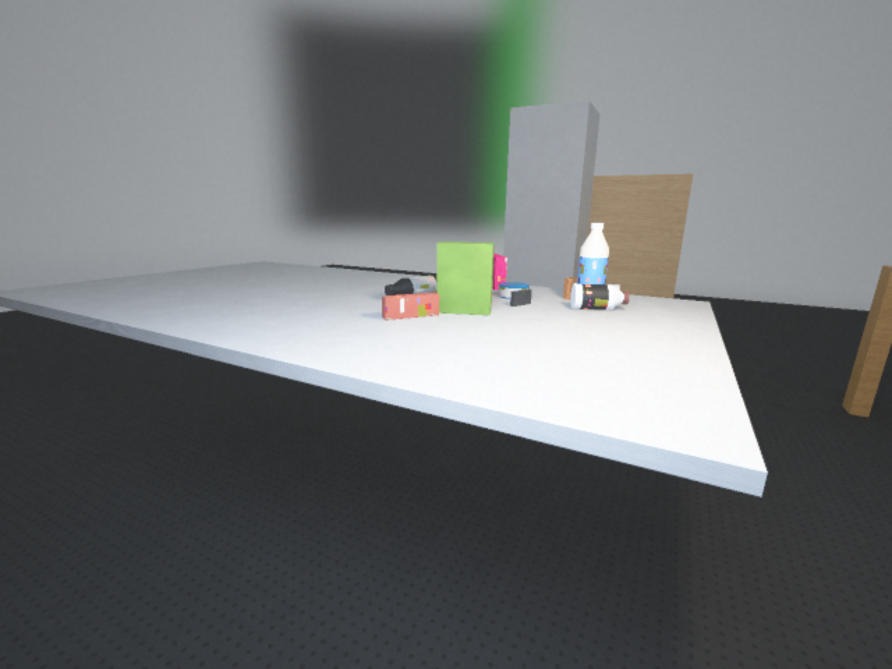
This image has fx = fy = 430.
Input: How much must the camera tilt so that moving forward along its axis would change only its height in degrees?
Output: 74 deg
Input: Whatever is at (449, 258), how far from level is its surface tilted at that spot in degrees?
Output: 90 deg
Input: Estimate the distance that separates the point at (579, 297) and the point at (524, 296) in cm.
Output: 13 cm
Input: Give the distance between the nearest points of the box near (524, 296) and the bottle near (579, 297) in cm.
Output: 10 cm
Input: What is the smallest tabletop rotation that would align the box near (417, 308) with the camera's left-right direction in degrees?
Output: 25 deg
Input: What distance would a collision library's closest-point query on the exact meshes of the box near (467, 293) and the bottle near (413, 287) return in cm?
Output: 12 cm
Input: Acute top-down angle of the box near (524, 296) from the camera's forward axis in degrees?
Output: 51 deg
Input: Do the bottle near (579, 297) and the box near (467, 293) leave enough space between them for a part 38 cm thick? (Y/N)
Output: N
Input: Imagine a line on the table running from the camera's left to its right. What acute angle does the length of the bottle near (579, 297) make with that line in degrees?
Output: 5 deg
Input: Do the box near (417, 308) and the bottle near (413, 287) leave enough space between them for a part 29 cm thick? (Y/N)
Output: N
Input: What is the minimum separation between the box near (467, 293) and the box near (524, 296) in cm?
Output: 7 cm
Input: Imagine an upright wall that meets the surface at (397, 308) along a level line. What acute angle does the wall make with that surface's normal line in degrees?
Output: 90 deg
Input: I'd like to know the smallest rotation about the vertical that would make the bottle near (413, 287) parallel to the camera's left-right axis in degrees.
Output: 39 deg
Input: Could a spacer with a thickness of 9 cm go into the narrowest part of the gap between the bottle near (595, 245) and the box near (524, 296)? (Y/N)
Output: Y
